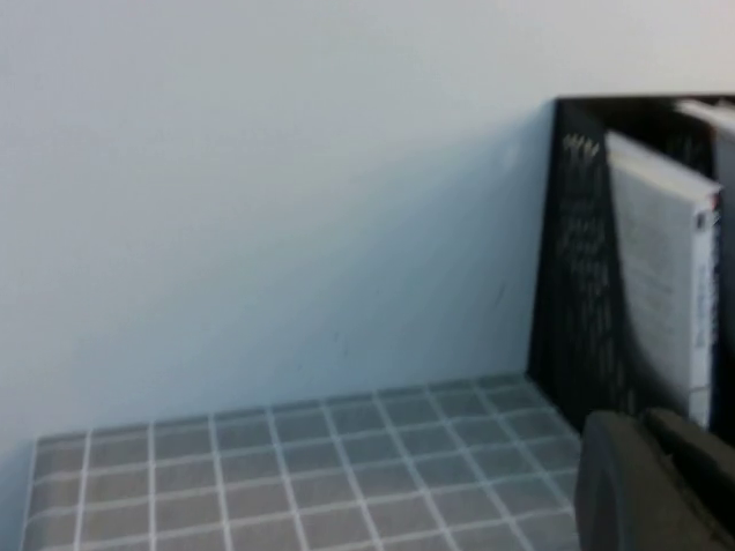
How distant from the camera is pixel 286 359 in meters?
0.627

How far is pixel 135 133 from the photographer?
1.688 feet

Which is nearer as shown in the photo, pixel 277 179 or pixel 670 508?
pixel 670 508

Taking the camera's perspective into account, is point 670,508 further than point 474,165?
No

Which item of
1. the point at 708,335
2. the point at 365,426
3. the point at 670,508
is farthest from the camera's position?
the point at 365,426

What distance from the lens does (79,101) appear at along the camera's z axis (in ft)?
1.627

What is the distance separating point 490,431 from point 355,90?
0.316 metres

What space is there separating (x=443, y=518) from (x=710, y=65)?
1.495 ft

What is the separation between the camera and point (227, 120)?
0.530 m

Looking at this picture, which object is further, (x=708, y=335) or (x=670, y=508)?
(x=708, y=335)

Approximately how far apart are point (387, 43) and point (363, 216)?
0.140m

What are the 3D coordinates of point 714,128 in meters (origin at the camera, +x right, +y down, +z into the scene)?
(0.252, -0.107, 0.514)

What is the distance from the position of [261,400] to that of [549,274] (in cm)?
28.4

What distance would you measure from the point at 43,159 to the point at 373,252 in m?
0.268

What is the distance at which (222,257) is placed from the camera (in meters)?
0.570

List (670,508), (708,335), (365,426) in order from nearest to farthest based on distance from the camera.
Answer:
1. (670,508)
2. (708,335)
3. (365,426)

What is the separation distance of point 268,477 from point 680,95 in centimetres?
48.1

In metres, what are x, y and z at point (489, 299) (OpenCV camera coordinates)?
(0.117, 0.023, 0.667)

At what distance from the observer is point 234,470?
55.3 centimetres

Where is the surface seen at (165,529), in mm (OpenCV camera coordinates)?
(-141, 178, 488)

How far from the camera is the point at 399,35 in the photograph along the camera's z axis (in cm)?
54.2

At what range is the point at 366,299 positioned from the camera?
628mm

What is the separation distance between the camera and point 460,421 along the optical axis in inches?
24.96
